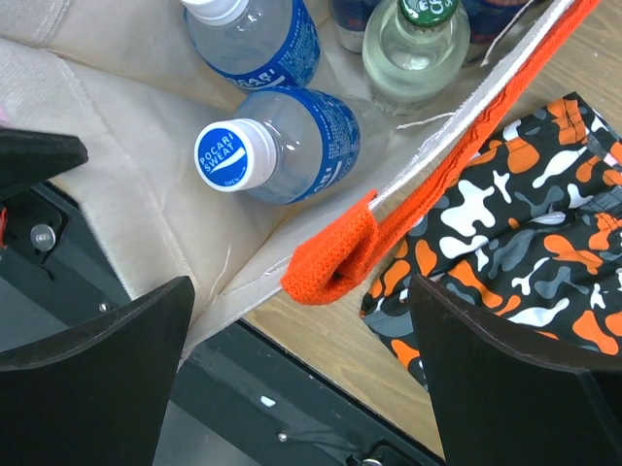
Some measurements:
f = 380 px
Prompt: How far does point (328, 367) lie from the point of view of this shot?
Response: 390 mm

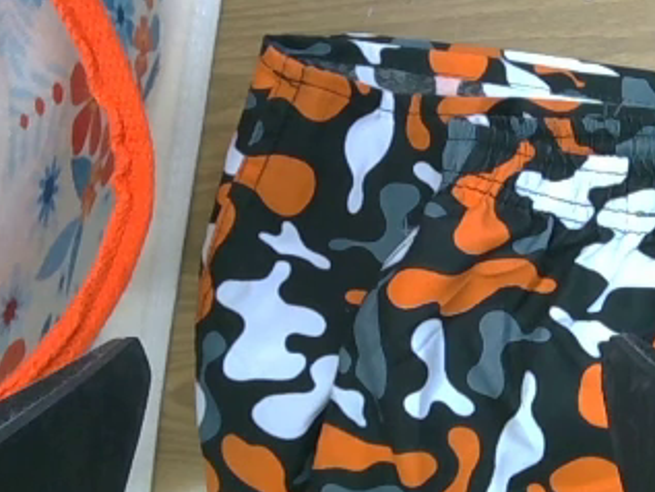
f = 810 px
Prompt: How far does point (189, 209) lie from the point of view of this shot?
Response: 366 mm

